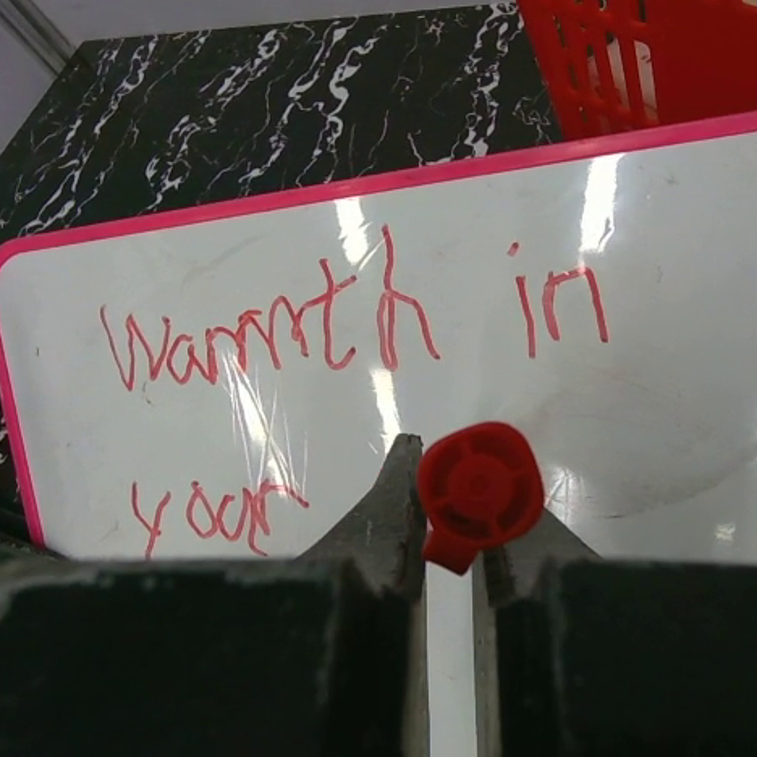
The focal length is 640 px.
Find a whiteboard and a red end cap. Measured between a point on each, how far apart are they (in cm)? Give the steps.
Whiteboard: at (704, 311), depth ~ 19.5 cm
Red end cap: at (481, 486), depth ~ 8.1 cm
Gap in the image plane ~ 7.9 cm
Depth gap = 19.5 - 8.1 = 11.4 cm
Total distance = sqrt(gap in the image plane**2 + depth gap**2) = sqrt(7.9**2 + 11.4**2) = 13.9 cm
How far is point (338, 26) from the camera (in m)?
0.599
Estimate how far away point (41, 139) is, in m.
0.644
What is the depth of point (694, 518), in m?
0.204
